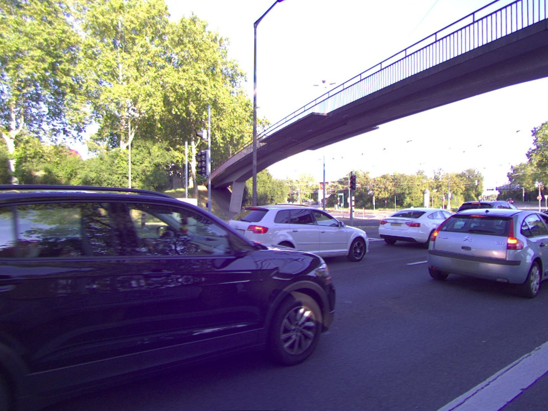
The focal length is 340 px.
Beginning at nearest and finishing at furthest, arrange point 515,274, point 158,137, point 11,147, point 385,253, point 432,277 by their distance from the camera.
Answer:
point 515,274 → point 432,277 → point 385,253 → point 11,147 → point 158,137

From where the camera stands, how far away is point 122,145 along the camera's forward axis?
1492 inches

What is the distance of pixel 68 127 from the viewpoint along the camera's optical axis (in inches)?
1441

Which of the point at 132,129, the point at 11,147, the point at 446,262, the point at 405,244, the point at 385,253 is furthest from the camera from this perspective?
the point at 132,129

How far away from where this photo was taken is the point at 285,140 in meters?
27.6

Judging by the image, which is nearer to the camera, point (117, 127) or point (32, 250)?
point (32, 250)

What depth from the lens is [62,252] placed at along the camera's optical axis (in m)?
3.27

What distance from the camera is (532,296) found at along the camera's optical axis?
6.10 meters

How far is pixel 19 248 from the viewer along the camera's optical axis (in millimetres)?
2131

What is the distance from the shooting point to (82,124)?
39.7m

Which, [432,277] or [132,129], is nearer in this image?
[432,277]

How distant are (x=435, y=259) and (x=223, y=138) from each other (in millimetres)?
43870

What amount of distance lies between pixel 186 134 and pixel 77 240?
4372 cm

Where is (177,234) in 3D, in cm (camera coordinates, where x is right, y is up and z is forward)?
(-97, -28, 335)

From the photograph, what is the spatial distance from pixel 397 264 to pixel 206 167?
31.0ft

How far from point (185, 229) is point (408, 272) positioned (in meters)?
6.21

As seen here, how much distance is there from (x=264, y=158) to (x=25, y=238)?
30626 millimetres

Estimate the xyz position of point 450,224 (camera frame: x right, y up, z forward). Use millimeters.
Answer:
(3367, -350, 6634)

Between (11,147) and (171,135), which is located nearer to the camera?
(11,147)

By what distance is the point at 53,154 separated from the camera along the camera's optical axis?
1438 inches

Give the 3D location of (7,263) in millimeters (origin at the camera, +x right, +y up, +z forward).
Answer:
(-1765, -367, 2133)

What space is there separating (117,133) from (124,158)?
7557 millimetres

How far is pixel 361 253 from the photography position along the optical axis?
30.4ft
